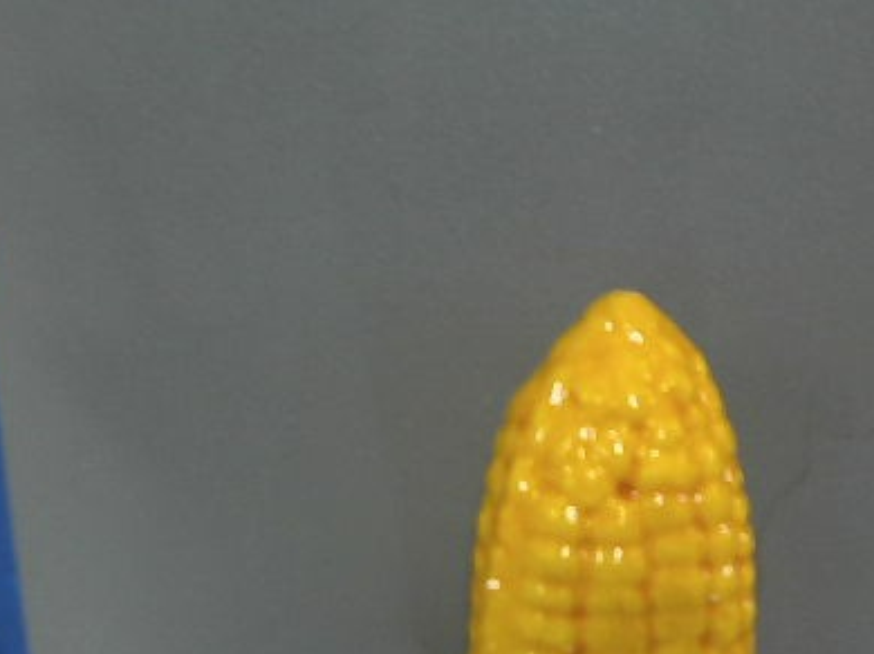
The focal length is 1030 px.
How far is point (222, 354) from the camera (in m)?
0.17
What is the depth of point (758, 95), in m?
0.16
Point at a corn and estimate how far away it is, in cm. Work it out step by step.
Position in the image: (612, 585)
Endpoints: (478, 547), (754, 547)
Size in the image = 754 - 478 = 276 px
Physical size ≈ 3.7 cm
Depth = focal length * physical size / size in the image = 1030 * 3.7 / 276 = 13.8 cm
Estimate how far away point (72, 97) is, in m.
0.16
